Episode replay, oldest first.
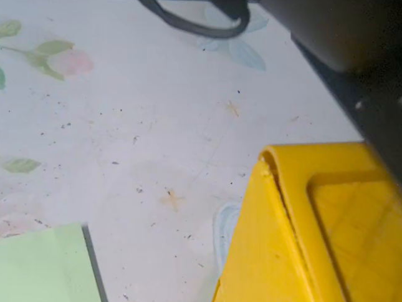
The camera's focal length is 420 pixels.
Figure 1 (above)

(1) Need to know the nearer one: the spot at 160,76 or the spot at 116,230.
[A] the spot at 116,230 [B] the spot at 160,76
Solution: A
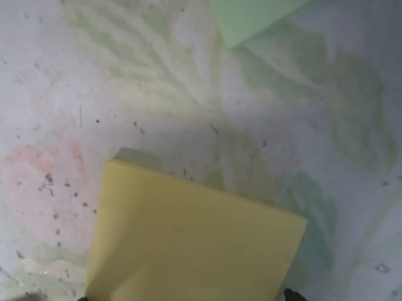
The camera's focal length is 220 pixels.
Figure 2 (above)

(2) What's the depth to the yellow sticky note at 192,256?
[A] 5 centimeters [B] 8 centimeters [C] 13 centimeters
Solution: B
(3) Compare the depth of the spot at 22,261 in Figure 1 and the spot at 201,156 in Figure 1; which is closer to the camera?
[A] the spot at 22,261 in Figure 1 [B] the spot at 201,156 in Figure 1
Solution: A
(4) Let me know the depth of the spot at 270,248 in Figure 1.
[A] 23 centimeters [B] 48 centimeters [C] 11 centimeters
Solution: C
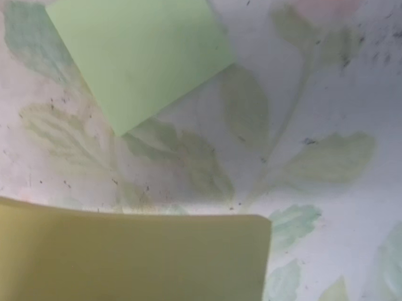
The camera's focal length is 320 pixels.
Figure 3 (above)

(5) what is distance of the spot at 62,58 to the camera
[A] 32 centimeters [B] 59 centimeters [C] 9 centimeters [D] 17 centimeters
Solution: D
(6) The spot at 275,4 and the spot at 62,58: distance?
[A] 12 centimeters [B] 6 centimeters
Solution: A
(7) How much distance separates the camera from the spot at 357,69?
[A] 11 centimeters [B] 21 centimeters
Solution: B
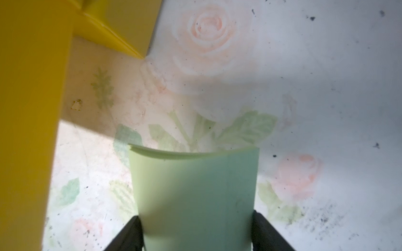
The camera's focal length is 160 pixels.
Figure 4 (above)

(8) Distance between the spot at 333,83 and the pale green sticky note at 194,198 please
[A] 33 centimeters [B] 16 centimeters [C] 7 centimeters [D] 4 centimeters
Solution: B
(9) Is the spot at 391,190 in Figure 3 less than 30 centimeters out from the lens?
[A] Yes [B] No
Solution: A
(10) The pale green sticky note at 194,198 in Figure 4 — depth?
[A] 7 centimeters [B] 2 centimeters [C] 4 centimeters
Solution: A
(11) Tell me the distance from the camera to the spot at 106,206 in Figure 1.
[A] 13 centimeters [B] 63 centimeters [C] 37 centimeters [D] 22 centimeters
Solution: C
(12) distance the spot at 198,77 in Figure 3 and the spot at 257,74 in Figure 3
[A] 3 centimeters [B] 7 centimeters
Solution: A
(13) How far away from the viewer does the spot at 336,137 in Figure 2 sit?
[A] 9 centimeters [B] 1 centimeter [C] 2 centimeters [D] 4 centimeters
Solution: A
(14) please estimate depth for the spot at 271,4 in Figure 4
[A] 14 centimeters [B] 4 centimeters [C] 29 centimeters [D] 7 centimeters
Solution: A
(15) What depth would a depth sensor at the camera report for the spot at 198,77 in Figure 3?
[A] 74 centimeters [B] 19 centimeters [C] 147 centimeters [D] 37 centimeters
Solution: B
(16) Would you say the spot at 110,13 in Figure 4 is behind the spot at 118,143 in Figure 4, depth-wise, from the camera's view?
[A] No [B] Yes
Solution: A
